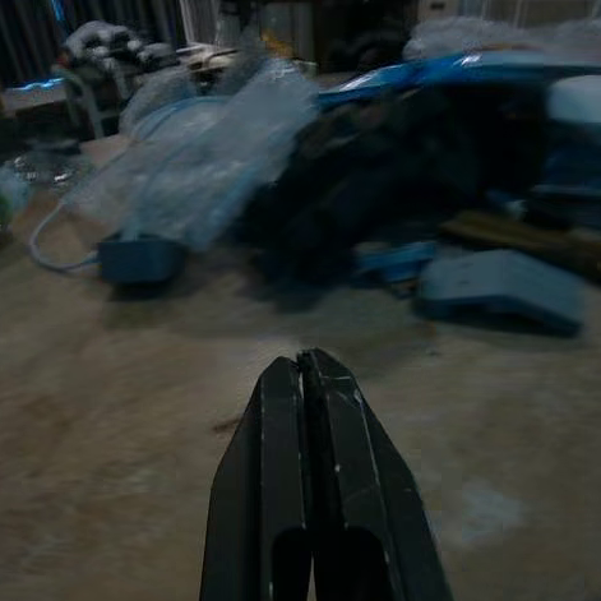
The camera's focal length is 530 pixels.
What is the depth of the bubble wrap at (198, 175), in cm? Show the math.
Physical size ≈ 15.0 cm
Endpoints: (124, 229), (315, 91)
Size in pixels = √((315 − 124)² + (229 − 91)²) = 236 px
Depth = focal length × physical size ÷ size in pixels = 530 × 15.0 ÷ 236 = 33.7 cm
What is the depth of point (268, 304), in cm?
30.0
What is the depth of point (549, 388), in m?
0.23
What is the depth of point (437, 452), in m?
0.20
